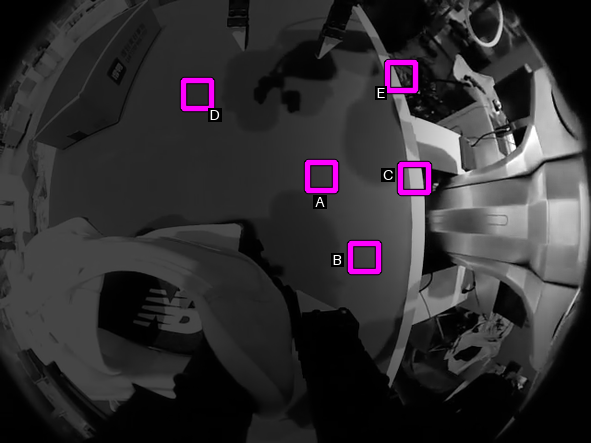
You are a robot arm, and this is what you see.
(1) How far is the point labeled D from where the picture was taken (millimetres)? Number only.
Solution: 289
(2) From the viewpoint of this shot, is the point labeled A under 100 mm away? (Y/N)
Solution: N
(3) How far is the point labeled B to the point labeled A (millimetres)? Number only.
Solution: 157
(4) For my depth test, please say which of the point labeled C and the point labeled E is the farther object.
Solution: point labeled E
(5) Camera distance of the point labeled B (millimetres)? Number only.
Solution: 320
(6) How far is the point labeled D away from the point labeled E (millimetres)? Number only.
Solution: 1681
